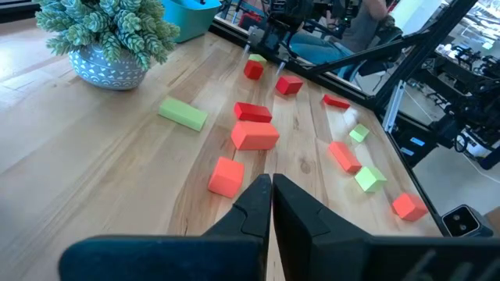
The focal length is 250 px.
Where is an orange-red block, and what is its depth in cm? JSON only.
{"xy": [226, 179], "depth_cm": 26.7}
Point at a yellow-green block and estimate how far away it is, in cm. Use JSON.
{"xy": [176, 110], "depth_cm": 34.0}
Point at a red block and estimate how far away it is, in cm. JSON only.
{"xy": [251, 112], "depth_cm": 42.1}
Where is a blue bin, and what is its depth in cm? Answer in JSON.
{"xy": [190, 15], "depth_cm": 49.6}
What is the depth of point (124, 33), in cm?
26.8
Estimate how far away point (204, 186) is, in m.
0.282
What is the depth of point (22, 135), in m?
0.237
